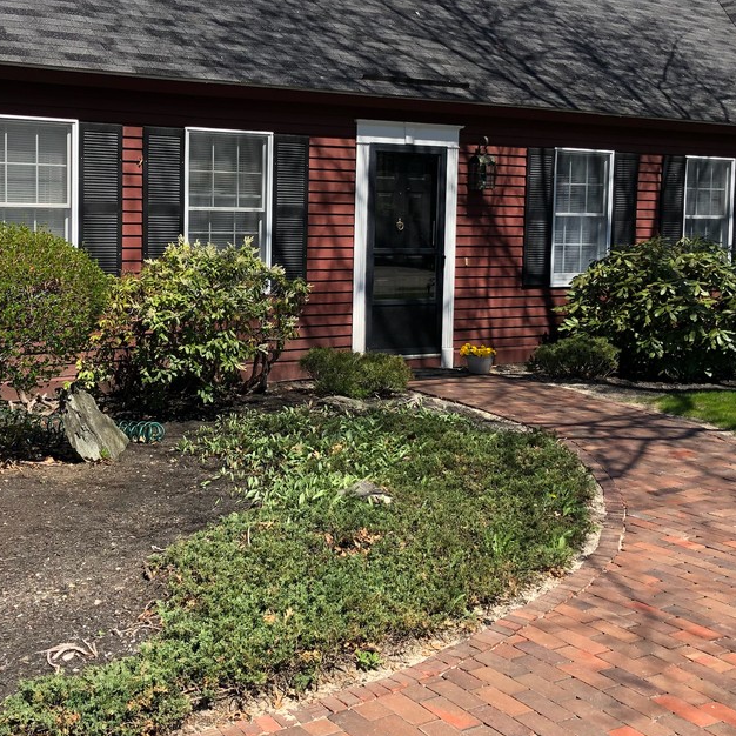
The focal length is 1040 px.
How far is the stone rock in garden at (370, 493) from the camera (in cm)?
616.8
